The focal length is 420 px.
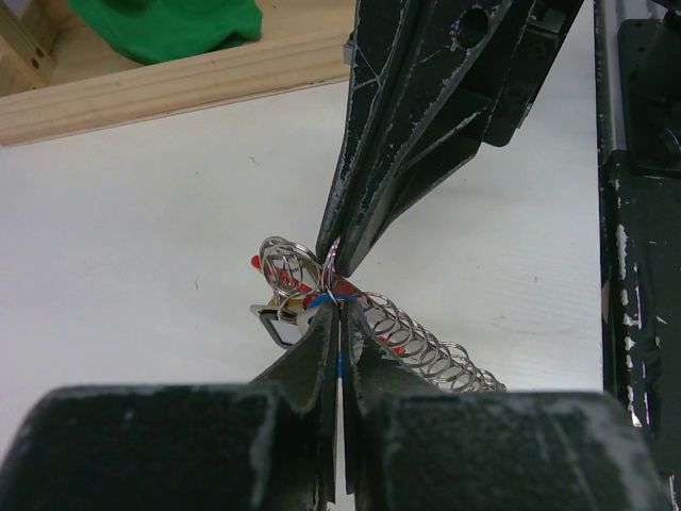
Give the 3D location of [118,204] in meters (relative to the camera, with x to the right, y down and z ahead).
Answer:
(-0.222, -0.048, 0.400)

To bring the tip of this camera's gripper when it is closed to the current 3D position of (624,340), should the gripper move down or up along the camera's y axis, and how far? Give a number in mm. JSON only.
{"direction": "down", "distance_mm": 37}

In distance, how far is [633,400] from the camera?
0.830 ft

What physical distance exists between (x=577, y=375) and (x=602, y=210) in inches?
5.47

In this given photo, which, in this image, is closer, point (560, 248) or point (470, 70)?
point (470, 70)

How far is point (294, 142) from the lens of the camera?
1.339ft

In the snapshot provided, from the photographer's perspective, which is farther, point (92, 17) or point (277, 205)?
point (92, 17)

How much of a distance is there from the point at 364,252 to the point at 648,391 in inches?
9.03

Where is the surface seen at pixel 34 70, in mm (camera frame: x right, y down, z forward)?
(-373, -219, 490)

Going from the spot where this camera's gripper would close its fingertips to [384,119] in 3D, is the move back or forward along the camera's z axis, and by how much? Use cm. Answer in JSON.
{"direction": "back", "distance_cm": 3.1}

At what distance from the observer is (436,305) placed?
0.303m

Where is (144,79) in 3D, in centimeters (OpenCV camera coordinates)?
(-20.6, -17.8, 41.7)

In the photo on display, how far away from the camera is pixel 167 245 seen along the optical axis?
0.367 m

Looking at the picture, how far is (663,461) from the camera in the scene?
9.28 inches

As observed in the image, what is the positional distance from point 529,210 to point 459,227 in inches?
2.30

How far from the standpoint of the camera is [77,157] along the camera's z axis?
445mm

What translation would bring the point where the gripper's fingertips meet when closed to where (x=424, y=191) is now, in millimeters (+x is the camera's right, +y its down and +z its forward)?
(31, -43, 7)

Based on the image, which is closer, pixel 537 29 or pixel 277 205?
pixel 537 29

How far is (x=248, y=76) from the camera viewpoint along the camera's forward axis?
16.78 inches

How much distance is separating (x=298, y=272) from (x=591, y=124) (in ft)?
1.120

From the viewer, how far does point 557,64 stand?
41.3 centimetres

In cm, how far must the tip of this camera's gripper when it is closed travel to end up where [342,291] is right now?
0.6

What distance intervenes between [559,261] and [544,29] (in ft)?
0.727

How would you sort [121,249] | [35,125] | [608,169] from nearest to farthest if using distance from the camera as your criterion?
[608,169], [121,249], [35,125]

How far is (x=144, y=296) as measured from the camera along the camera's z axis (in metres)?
0.343

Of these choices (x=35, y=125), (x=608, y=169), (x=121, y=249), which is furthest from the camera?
(x=35, y=125)

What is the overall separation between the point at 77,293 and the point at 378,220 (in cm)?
32.7
